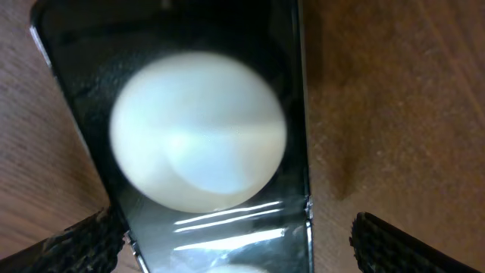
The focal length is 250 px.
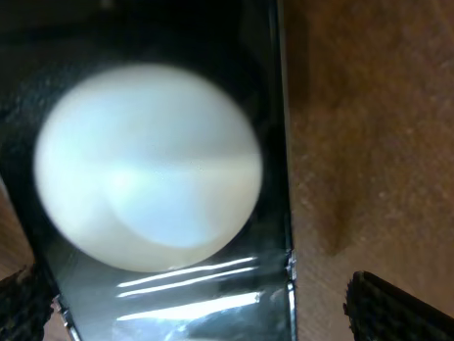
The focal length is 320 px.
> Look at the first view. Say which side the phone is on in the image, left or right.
left
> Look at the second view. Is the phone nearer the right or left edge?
left
